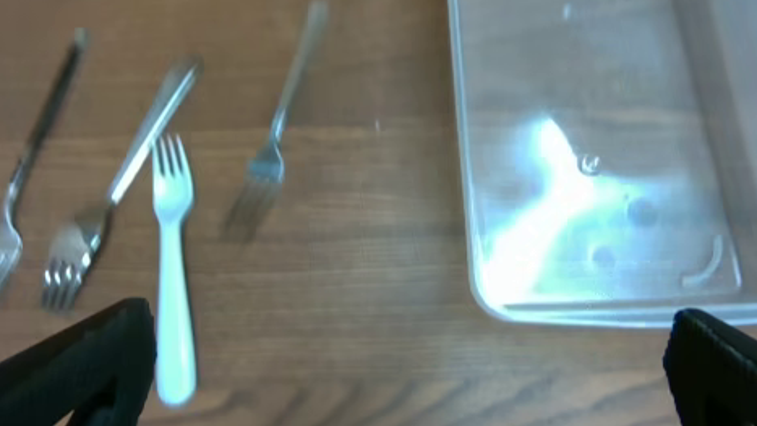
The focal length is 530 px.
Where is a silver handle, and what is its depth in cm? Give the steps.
Pixel: (182, 73)
Opposite edges: (107, 195), (194, 57)
Size in the image = √((194 − 107)² + (195 − 57)²) = 163 px
True size ≈ 11.0 cm
Distance from the camera = focal length × true size / size in the image = 530 × 11.0 / 163 = 35.8 cm
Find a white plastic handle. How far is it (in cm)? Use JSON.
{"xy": [175, 347], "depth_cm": 30.3}
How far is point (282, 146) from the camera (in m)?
0.350
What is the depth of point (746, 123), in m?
0.349
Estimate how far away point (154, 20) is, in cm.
38.7
